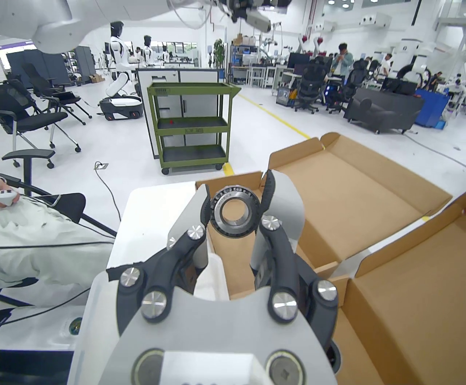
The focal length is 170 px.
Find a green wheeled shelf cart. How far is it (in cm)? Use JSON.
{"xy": [208, 154], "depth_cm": 170.1}
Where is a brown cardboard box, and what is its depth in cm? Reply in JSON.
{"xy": [358, 197], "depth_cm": 37.8}
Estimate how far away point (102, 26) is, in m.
0.36
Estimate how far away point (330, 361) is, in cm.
19.8
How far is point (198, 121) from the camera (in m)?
1.56
